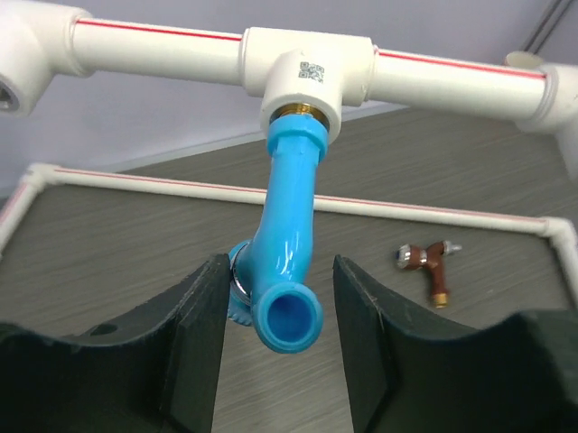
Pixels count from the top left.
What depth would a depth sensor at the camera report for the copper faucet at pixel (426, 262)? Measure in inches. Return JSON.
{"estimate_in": 20.7}

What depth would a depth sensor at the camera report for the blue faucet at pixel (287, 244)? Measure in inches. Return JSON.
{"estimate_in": 4.8}

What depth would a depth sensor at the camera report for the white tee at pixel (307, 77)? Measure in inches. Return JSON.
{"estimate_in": 6.1}

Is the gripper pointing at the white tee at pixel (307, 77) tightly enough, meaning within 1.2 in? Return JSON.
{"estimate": false}

